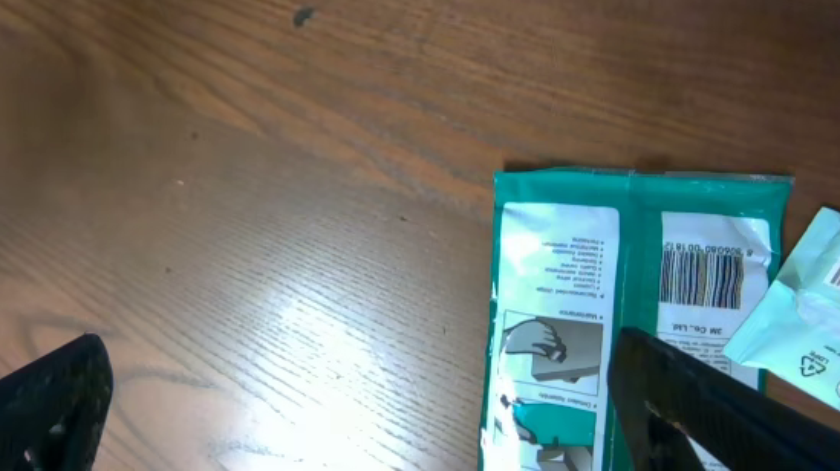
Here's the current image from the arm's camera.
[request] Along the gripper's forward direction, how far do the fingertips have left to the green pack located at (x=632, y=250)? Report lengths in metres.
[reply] In the pointing direction, the distance still to close between the jaws and the green pack located at (x=632, y=250) is 0.152 metres.
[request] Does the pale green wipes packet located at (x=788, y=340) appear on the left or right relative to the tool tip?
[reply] For alignment with the pale green wipes packet located at (x=788, y=340), the direction of travel is right.
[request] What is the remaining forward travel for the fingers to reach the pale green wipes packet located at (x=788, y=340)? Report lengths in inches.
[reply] The forward offset of the pale green wipes packet located at (x=788, y=340) from the gripper's fingertips along the approach axis is 4.5 inches.
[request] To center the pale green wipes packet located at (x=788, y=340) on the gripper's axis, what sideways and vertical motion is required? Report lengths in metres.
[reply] In the gripper's frame, pointing the fingers straight at the pale green wipes packet located at (x=788, y=340) calls for a shift of 0.207 metres right and 0.089 metres down.
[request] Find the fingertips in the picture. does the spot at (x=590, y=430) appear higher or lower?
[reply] The spot at (x=590, y=430) is lower in the picture.
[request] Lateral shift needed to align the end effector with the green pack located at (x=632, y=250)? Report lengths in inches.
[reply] To line the gripper up with the green pack located at (x=632, y=250), it needs to move 5.8 inches right.
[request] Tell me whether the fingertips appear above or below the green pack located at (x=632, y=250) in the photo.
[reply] In the photo, the fingertips are below the green pack located at (x=632, y=250).
